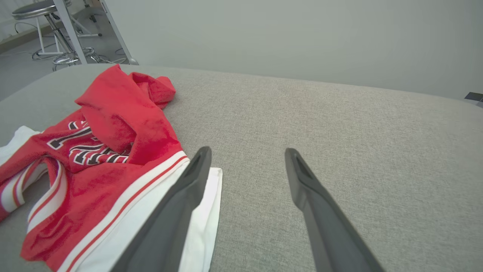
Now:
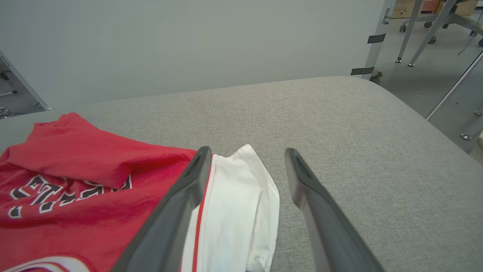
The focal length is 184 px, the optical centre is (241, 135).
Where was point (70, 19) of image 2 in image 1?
out of view
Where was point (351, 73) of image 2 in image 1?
[466, 97]
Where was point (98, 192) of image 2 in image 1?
hidden
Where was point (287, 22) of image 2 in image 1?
[413, 19]
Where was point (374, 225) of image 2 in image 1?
out of view
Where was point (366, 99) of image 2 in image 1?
out of view
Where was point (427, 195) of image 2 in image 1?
out of view
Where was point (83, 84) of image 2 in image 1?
[167, 43]
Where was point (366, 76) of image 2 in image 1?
out of view
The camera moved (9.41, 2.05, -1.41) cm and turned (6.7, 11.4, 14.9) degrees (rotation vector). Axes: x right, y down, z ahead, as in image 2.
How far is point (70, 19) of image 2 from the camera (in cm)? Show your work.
Match in image 1: out of view, so can't triangulate
Estimated depth: about 49.3 cm
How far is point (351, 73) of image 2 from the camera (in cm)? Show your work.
Match in image 1: (466, 97)
Lens distortion: too large to triangulate
Estimated depth: about 57.1 cm
